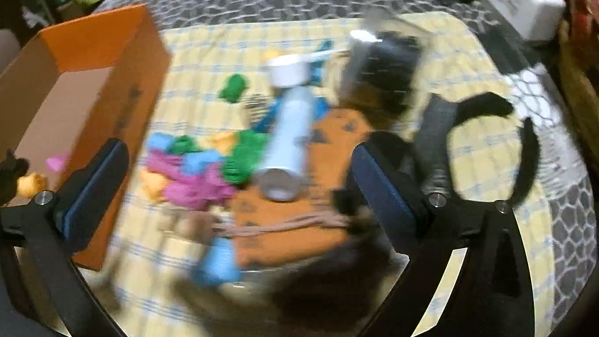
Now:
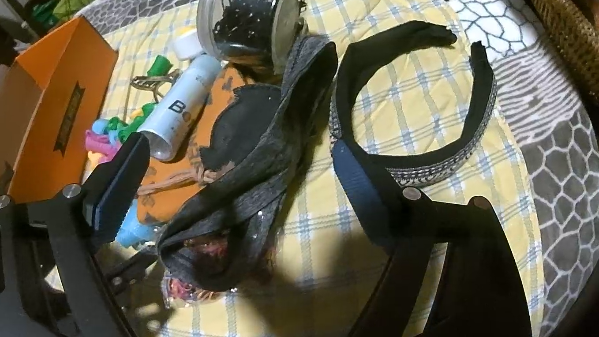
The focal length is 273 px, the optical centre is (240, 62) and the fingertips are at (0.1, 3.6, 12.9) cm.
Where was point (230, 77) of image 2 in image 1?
[352, 119]
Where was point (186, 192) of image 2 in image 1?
[304, 235]
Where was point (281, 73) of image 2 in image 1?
[397, 123]
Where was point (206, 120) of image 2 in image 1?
[324, 160]
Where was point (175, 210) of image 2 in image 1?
[290, 254]
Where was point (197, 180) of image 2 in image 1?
[325, 223]
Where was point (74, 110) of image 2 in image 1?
[127, 115]
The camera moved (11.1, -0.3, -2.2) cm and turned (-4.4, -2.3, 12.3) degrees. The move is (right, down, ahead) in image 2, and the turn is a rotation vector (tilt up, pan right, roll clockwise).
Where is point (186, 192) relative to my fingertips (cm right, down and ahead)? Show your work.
Match in image 1: (304, 235)
Lens distortion: too large to triangulate
Estimated depth ≈ 18.0 cm
Right of the camera ≈ -3.9 cm
Down from the camera ≈ 9.5 cm
Offset = (right, down, depth) − fingertips = (-3.9, 9.5, 18.0) − (0.1, 3.6, 12.9) = (-4.0, 5.9, 5.1) cm
Between the fingers? no
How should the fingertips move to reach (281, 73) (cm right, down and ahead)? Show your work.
Match in image 1: (397, 123)
Lens distortion: too large to triangulate
Estimated depth ≈ 21.0 cm
Right of the camera = (x − centre x) × depth ÷ focal length = (281 − 240) × 21.0 ÷ 273 = 3.2 cm
Down from the camera = (y − centre y) × depth ÷ focal length = (73 − 62) × 21.0 ÷ 273 = 0.8 cm
Offset = (right, down, depth) − fingertips = (3.2, 0.8, 21.0) − (0.1, 3.6, 12.9) = (3.1, -2.8, 8.1) cm
Between the fingers? no
